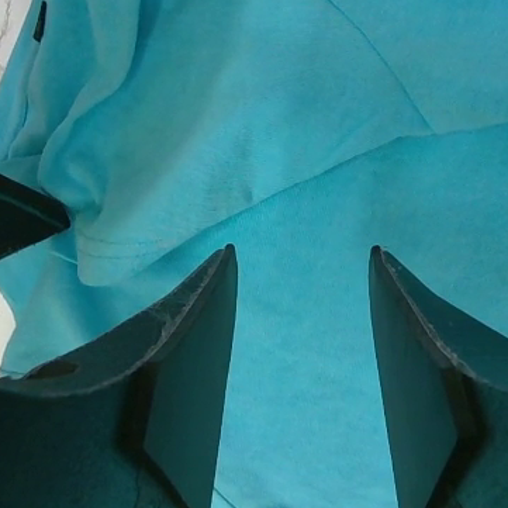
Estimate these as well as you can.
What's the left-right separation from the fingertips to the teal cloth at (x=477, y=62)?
Right 55 millimetres.
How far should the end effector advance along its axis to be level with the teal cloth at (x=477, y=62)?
58 millimetres.
